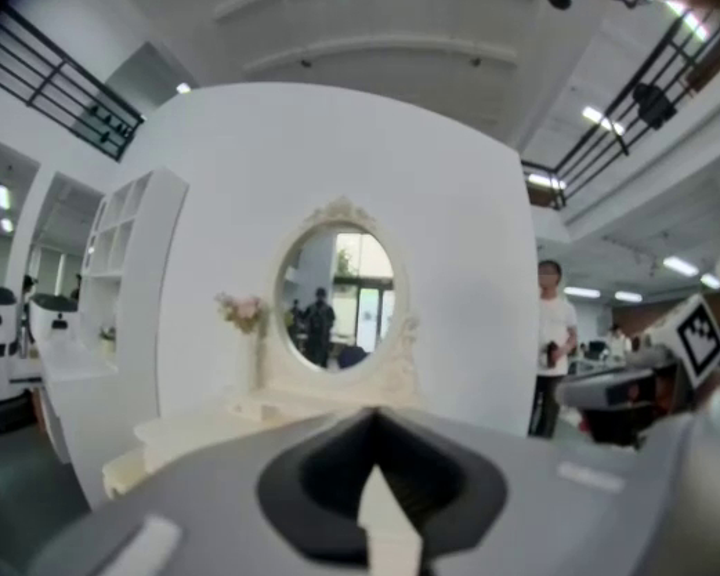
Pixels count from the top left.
[request] Report the depth value at the spot at (380,127). Report lengths in centimetres. Return JSON.
[reply] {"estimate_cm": 90.0}
[request] If I'm looking through this camera, how far away is the spot at (552,214) in centimetres? Return JSON.
[reply] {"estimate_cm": 211.3}
[request] How far apart, point to point, are the spot at (310,223) and the spot at (224,173) in centimetres? Return JSON.
[reply] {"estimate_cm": 72.5}
[request] Straight-line distance, the spot at (252,154) to the spot at (444,246) in centimetres? Return JSON.
[reply] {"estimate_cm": 111.0}
